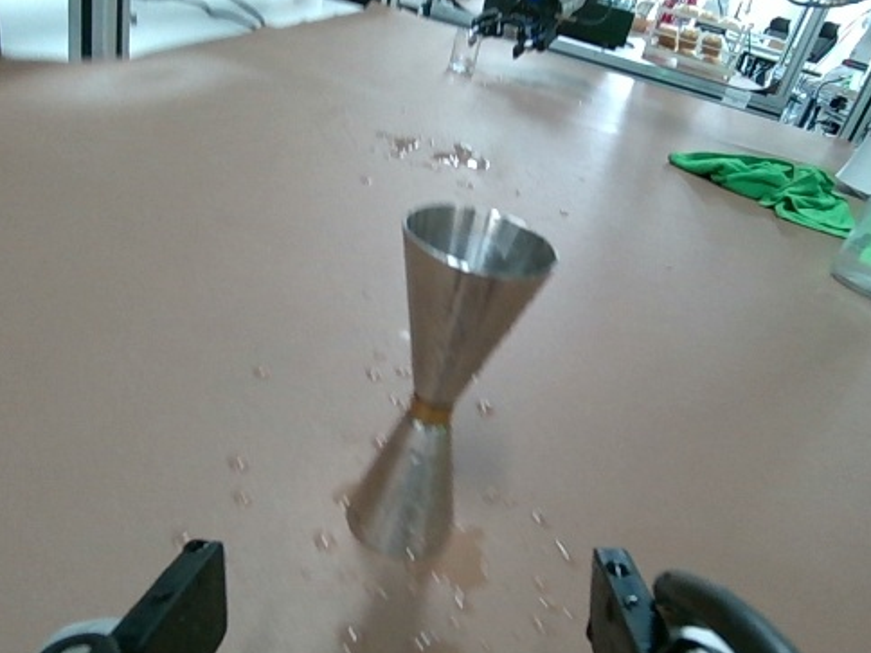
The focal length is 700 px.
Horizontally, the jigger is offset from the gripper to the right.
Aiming the end effector at the jigger requires, in the camera image, a move up.
From where the picture was taken, the jigger is about 219 mm away.
